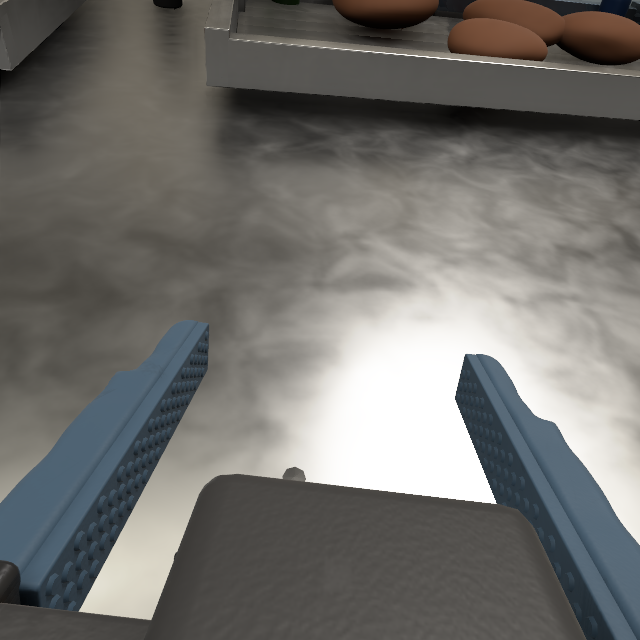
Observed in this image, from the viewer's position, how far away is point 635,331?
0.421 metres

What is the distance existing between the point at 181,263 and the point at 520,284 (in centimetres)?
28.8

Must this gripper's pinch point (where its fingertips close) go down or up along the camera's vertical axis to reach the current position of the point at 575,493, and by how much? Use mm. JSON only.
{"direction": "down", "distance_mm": 21}

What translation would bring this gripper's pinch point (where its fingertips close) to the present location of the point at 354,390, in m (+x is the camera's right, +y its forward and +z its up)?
(0.018, 0.175, -0.033)

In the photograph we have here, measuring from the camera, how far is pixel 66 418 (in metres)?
0.304

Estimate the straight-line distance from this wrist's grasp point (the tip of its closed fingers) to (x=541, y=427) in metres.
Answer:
0.066

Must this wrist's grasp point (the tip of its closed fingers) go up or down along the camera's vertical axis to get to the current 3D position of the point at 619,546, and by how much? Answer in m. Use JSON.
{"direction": "down", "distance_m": 0.026}

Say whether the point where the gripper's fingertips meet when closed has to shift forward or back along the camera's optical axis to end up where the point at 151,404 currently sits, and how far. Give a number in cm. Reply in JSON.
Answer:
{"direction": "back", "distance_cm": 5.1}

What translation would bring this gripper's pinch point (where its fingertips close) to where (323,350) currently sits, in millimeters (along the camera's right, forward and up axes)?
(-2, 199, -8)

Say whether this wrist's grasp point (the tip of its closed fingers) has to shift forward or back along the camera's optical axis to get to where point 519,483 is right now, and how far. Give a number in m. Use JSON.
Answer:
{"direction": "back", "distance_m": 0.057}

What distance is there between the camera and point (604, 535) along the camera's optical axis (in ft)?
0.304

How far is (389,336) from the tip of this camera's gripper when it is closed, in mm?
222

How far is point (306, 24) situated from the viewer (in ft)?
3.035

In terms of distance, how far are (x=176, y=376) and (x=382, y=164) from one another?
1.700 feet

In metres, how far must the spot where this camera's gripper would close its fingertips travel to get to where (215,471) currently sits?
0.153

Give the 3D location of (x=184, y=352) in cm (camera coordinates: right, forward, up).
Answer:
(-3.7, 14.3, -0.9)

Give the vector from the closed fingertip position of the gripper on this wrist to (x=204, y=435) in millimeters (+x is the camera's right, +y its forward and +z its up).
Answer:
(-72, 137, -54)

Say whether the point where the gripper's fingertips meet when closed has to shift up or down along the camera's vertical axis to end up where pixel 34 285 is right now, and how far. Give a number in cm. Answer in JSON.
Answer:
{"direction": "up", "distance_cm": 3.9}

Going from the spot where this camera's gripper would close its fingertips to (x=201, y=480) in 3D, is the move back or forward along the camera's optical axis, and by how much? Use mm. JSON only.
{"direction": "forward", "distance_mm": 116}

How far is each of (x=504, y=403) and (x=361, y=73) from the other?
631 mm
